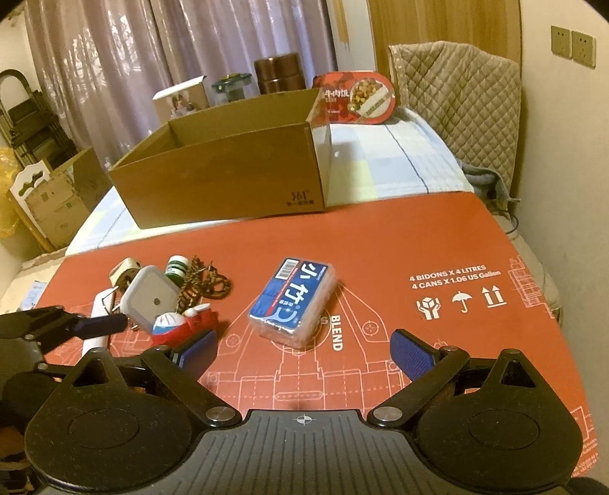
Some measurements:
The distance of the curtains at (213,50) from the red sheet at (438,244) is about 153.1 centimeters.
As the crow flies, the point at (232,308) to the point at (338,364) is 13.0 centimeters.
Measured from the camera, the closer of the curtains at (213,50) and the red sheet at (438,244) is the red sheet.
The distance of the point at (389,249) from the point at (97,197) is about 135.4 centimeters.
